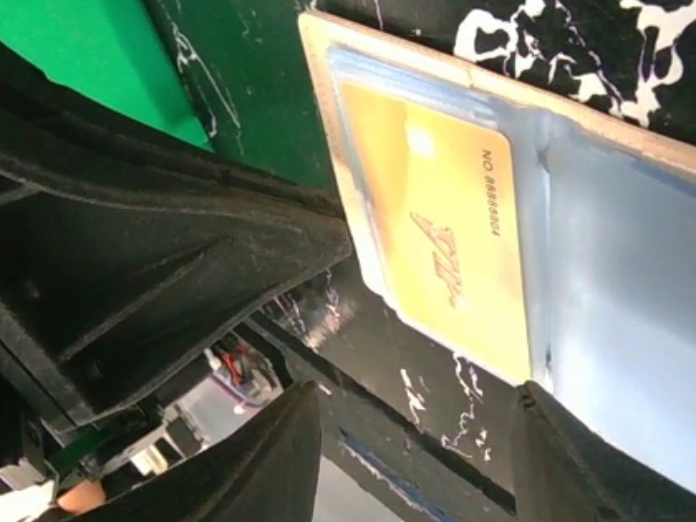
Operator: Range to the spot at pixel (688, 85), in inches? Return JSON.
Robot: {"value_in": 4.7}
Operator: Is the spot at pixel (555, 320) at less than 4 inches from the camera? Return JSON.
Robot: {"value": false}
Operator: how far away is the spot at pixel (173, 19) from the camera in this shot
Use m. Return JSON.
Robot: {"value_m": 0.264}
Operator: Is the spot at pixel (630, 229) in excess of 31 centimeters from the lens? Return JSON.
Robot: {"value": false}
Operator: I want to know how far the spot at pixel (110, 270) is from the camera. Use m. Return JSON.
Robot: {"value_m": 0.171}
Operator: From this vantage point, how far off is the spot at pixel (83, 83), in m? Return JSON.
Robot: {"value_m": 0.265}
